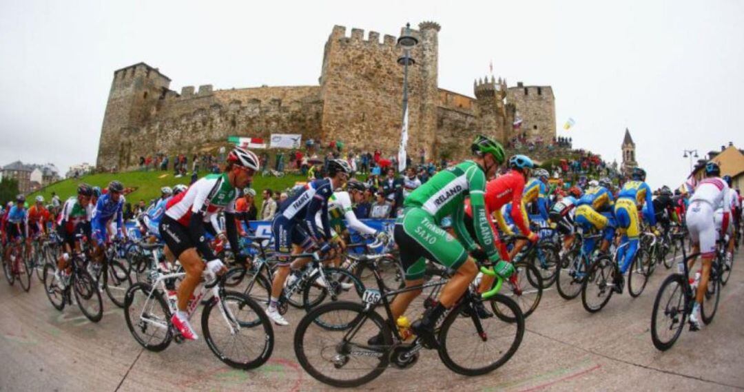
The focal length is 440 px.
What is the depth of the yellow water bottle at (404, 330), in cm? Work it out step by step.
Opposite edges: (402, 315), (406, 341)
Physical span ≈ 23.2 cm
Span in pixels = √((406 − 402)² + (341 − 315)²) = 26 px
Distance = focal length × physical span ÷ span in pixels = 440 × 23.2 ÷ 26 = 392.6 cm
